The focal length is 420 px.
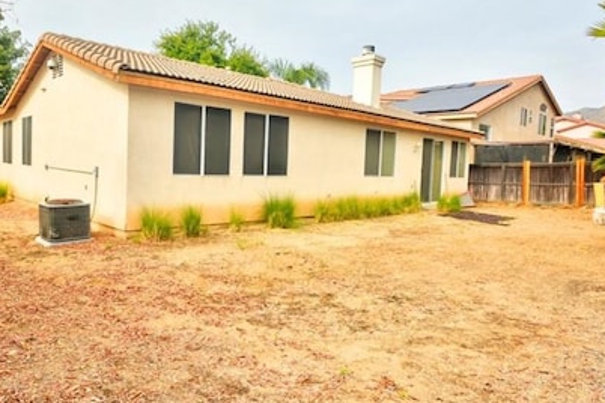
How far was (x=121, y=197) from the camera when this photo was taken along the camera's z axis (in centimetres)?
708

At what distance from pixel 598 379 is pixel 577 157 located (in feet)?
59.8

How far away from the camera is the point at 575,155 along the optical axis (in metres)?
19.1

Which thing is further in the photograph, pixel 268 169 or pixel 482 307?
pixel 268 169

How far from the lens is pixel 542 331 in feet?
13.8

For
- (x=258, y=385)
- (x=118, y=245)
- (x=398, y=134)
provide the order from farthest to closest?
(x=398, y=134), (x=118, y=245), (x=258, y=385)

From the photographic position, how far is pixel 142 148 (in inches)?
280

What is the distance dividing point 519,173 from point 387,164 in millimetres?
7142

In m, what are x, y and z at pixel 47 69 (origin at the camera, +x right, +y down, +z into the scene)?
(-6.33, -3.27, 9.50)

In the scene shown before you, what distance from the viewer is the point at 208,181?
823 centimetres

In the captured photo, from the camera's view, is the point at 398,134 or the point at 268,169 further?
the point at 398,134

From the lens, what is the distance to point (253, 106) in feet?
29.0

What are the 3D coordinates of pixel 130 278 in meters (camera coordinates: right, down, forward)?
(-2.10, 0.94, 4.96)

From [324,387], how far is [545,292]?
12.6 feet

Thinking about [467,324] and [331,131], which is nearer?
[467,324]

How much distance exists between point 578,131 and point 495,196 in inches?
724

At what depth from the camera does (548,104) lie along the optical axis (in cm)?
2776

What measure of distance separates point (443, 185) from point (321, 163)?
6.89 meters

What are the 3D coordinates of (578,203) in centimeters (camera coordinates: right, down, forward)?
(956, -1, 1683)

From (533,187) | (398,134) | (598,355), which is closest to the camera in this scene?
(598,355)

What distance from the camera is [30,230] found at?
7.46m

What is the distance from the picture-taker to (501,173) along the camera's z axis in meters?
18.0

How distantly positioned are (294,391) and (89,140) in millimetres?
7113
